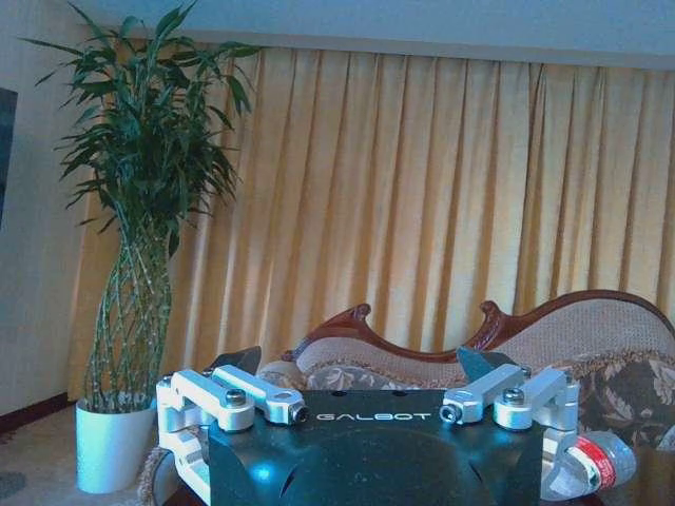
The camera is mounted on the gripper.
Query: How much greater is the camera distance to point column 11, row 374 than to point column 173, row 227? A rough figure will do. Answer in a sentence.
Result: Point column 11, row 374 sits 1 foot further back.
Query: How much greater is the camera distance to point column 481, row 45 than to point column 582, row 19? A rough figure will do. Answer in a sentence.
Result: Point column 481, row 45 sits 1 foot further back.
Query: How much greater is the camera distance to point column 567, row 235 than to point column 121, row 220? A rough figure will do. Answer in a sentence.
Result: Point column 567, row 235 sits 2 feet further back.
Query: need distance point column 481, row 45 to point column 173, row 227
A rough figure will do. Tell me briefly.
Result: Approximately 6 feet.
Query: Check: point column 408, row 26 nearer than 5 feet to camera?
Result: No.
